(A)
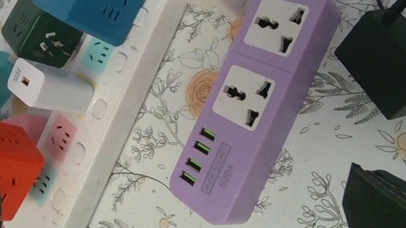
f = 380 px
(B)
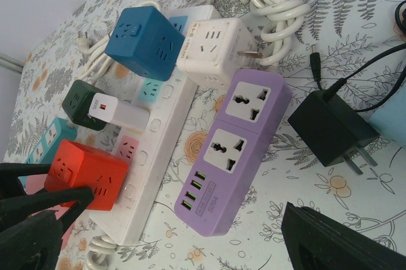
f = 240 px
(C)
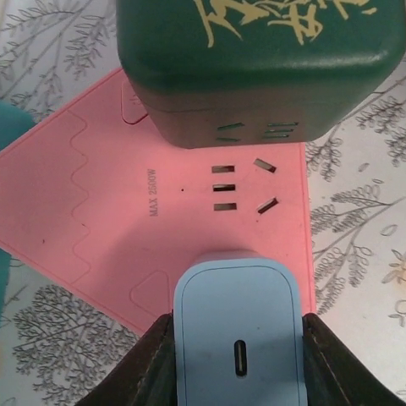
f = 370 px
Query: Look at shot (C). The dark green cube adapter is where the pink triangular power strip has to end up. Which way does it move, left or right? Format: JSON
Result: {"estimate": "right"}
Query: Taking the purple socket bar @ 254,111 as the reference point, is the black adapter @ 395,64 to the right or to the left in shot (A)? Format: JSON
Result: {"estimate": "right"}
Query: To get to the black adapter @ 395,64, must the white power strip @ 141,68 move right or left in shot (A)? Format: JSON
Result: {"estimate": "right"}
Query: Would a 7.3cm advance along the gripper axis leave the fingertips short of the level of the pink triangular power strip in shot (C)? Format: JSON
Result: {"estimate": false}
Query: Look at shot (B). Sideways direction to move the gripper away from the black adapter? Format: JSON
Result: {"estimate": "left"}
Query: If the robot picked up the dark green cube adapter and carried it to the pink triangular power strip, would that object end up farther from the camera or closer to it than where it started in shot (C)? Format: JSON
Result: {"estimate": "farther"}
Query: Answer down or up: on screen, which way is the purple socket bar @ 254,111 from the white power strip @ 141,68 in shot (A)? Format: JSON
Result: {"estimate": "down"}
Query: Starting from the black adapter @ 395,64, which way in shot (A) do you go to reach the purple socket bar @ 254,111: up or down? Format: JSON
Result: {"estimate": "down"}
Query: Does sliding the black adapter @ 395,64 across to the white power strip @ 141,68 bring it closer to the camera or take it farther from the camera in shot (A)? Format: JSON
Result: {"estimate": "farther"}
